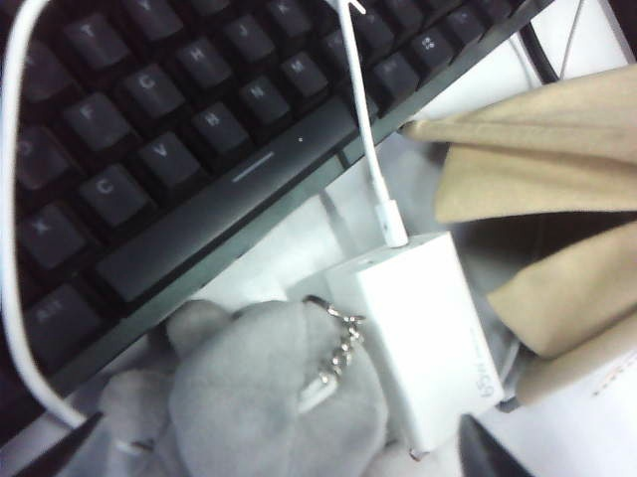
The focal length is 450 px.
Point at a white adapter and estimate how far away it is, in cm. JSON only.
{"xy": [425, 343], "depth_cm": 15.7}
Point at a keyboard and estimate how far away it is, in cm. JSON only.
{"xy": [182, 121], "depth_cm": 14.0}
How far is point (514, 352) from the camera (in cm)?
19.2
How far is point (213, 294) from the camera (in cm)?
16.6
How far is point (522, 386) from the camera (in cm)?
19.0
